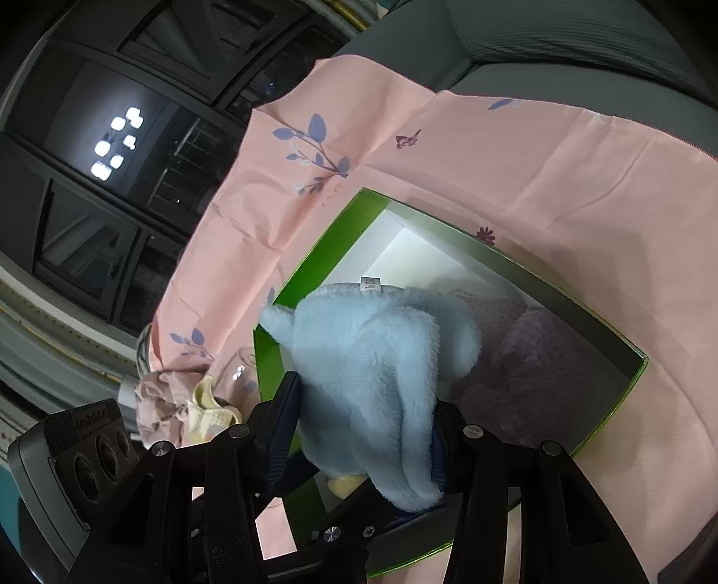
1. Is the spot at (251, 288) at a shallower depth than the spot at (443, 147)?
No
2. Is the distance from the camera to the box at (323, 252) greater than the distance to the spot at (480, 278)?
Yes
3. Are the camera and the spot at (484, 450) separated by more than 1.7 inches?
Yes
